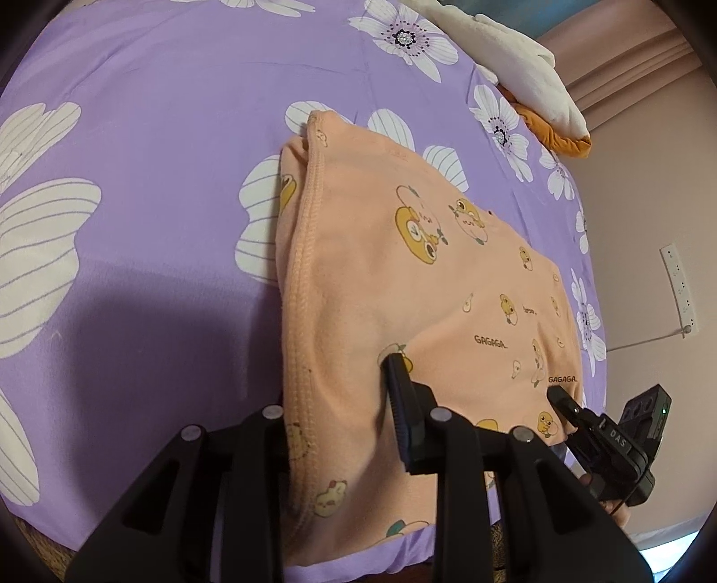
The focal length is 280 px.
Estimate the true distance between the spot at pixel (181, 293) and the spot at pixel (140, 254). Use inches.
It comes to 1 inch.
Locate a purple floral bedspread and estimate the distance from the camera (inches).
(157, 134), 4 inches
